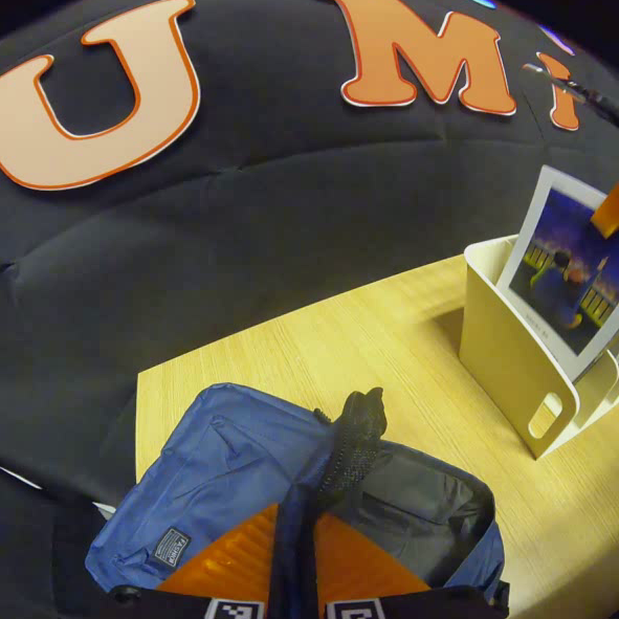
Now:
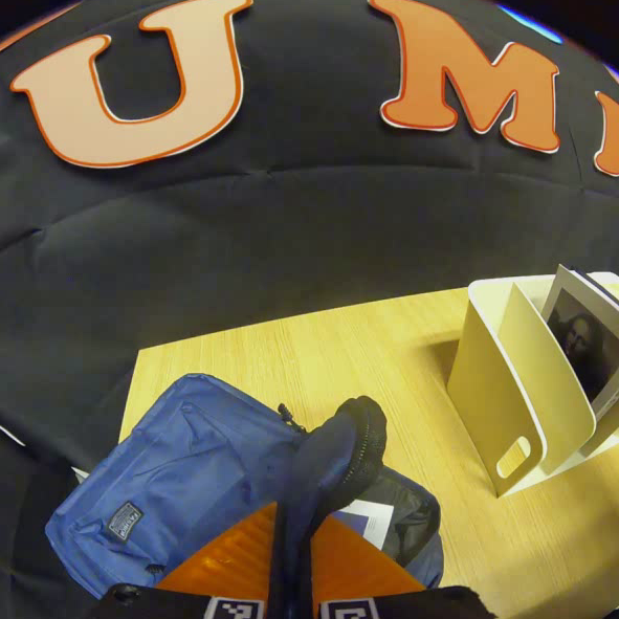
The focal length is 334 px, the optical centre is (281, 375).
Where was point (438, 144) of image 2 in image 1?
[403, 118]
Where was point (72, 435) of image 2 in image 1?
[87, 470]
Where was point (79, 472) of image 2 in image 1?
[102, 507]
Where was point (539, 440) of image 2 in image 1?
[570, 393]
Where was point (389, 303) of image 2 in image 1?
[381, 284]
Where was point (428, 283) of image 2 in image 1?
[419, 257]
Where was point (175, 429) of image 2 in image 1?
[208, 446]
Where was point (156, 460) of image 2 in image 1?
[193, 480]
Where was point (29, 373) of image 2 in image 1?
[31, 413]
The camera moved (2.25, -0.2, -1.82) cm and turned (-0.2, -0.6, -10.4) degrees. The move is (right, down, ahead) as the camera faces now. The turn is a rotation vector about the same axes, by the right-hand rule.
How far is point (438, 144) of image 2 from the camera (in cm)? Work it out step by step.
In image 1: (403, 118)
Lens distortion: too large to triangulate
Depth: about 33.3 cm
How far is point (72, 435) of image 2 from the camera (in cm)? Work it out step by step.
In image 1: (87, 470)
Lens distortion: too large to triangulate
Depth: about 64.0 cm
